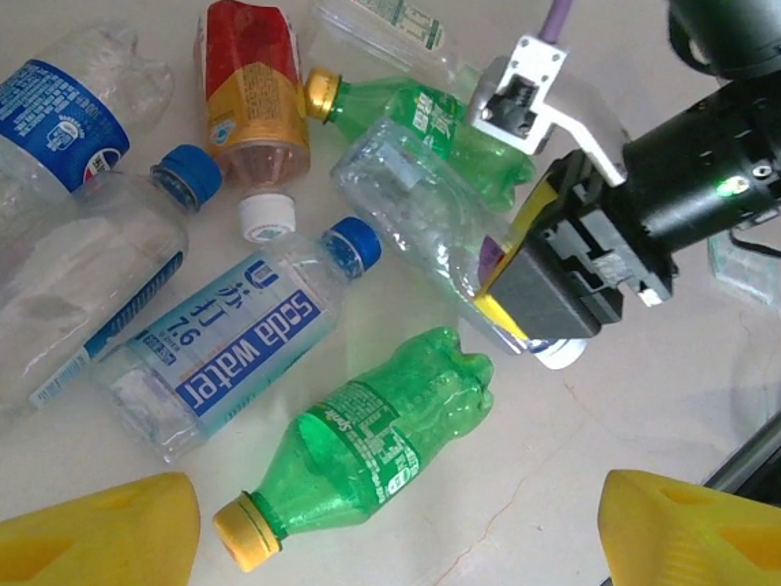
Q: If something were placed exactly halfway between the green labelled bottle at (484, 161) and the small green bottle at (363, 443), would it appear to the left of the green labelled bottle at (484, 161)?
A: Yes.
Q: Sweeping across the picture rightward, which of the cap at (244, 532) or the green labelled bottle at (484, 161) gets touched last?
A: The green labelled bottle.
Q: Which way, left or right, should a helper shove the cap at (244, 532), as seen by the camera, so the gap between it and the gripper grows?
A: Left.
